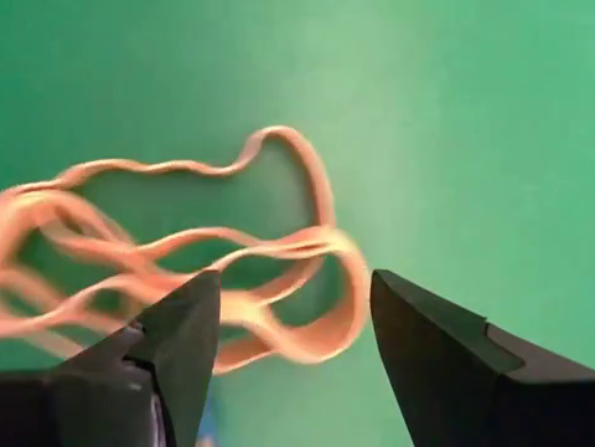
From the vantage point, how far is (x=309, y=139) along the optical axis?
0.558 feet

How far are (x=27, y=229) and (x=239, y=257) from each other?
0.278ft

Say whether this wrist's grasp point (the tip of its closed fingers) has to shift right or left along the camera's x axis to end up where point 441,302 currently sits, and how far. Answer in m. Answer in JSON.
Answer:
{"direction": "right", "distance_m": 0.028}

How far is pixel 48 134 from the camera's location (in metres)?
0.155

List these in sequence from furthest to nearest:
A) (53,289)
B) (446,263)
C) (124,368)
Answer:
(446,263) > (53,289) > (124,368)

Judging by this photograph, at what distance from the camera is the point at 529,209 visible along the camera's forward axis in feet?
0.605

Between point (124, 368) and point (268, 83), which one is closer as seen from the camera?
point (124, 368)

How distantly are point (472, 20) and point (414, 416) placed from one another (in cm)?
16.3

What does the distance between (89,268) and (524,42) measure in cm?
20.8

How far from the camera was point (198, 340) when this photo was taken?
0.079 metres

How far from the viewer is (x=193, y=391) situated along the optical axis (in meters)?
0.077

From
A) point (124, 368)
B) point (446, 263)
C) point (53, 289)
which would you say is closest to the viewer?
point (124, 368)

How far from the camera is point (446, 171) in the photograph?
179 mm

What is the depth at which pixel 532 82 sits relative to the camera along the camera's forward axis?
0.183m

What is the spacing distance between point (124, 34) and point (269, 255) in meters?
0.108

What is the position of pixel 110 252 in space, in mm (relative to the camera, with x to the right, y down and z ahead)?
(-73, 11, 151)

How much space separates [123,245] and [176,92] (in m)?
0.066

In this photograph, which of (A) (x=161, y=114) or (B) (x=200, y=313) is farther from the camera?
(A) (x=161, y=114)

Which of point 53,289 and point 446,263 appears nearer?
point 53,289

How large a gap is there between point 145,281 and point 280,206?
6.2 centimetres

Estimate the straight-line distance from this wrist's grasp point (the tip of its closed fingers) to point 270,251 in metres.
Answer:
0.055

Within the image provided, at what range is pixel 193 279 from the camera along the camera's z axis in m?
0.093

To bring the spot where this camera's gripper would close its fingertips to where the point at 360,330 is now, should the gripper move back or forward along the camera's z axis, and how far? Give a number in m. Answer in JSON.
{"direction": "forward", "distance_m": 0.061}

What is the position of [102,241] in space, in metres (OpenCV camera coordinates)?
(-0.077, 0.007, 0.152)

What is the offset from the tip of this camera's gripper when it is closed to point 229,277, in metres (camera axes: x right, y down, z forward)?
(-0.029, 0.004, 0.056)

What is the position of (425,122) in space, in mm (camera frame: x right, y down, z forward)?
(54, -43, 177)

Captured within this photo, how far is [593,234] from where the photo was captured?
0.189m
